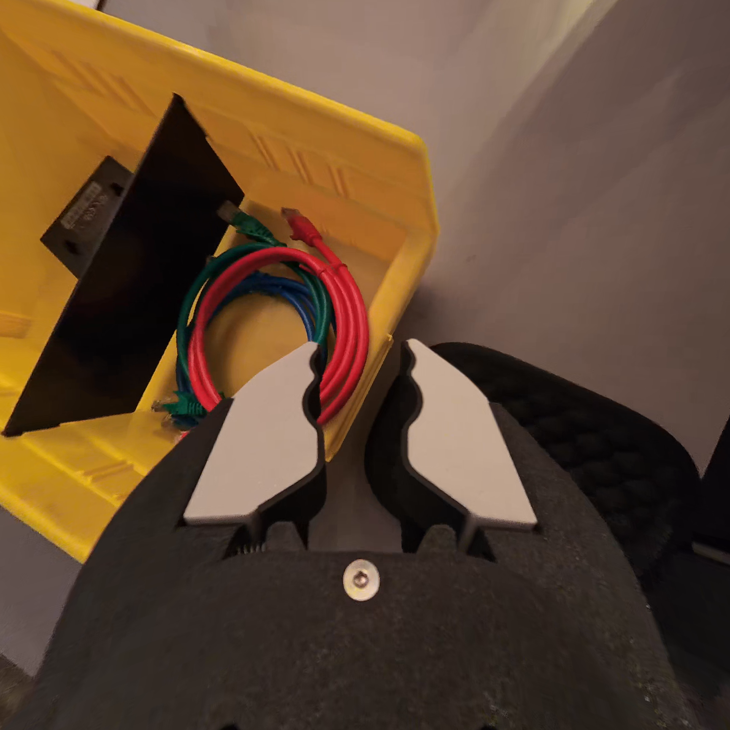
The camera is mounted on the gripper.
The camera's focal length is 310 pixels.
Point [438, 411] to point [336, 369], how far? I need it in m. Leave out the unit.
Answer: 0.082
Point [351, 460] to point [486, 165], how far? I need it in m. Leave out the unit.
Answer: 0.227
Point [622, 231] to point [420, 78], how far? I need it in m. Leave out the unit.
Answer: 0.177
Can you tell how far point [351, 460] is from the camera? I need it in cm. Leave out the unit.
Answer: 21.6
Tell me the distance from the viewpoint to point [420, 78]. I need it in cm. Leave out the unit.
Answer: 22.3
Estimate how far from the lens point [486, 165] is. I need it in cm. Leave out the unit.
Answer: 21.3
